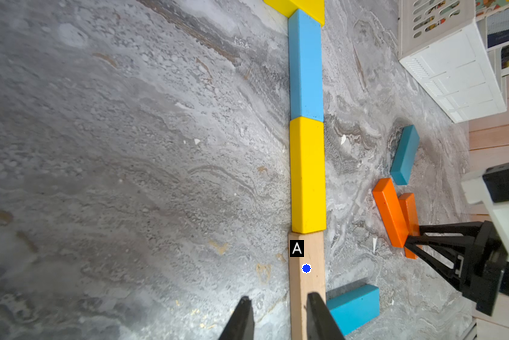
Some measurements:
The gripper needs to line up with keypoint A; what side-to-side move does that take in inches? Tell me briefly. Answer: Something like 0.8 inches right.
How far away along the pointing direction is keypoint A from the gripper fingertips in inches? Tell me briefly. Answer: 2.2 inches more.
